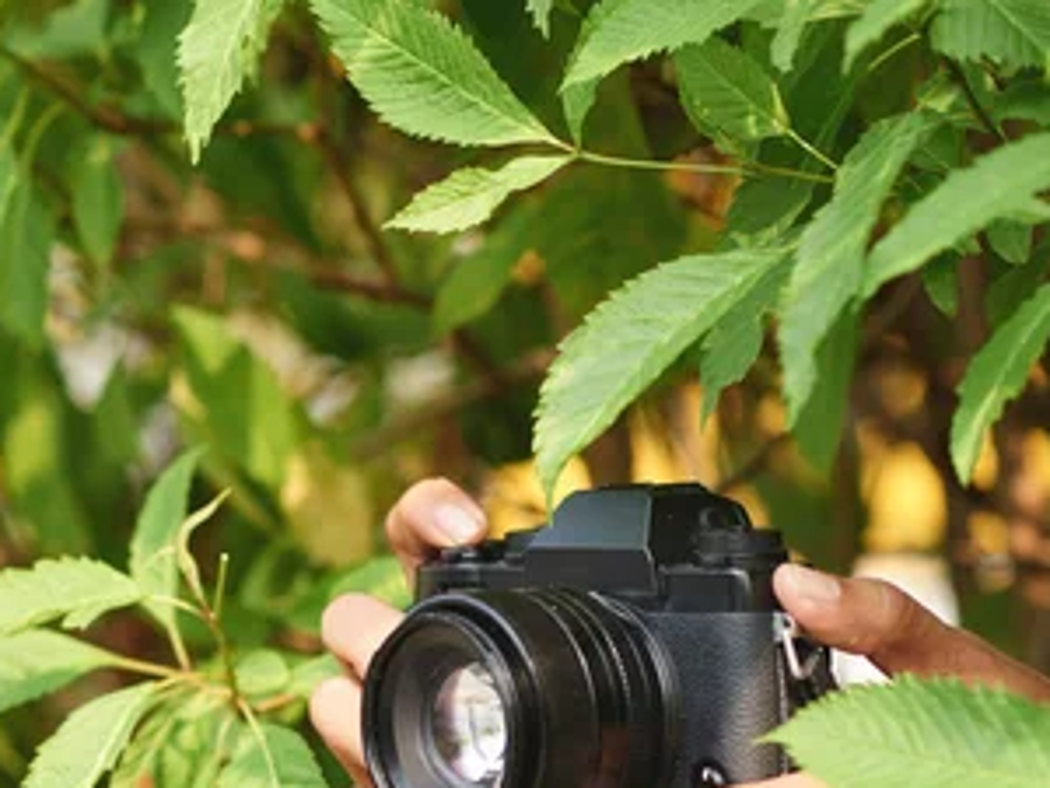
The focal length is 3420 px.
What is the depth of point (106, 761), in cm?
100.6
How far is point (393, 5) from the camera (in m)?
0.906
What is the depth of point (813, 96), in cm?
90.9
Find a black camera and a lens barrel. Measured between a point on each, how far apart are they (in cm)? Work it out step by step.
Black camera: at (586, 670), depth ≈ 95.0 cm
Lens barrel: at (516, 716), depth ≈ 93.4 cm
Offset across the image ≈ 2.4 cm
Depth offset = 95.0 - 93.4 = 1.6 cm
Total distance = √(offset across the image² + depth offset²) = √(2.4² + 1.6²) = 2.9 cm
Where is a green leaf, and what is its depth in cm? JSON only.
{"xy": [946, 754], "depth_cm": 79.1}
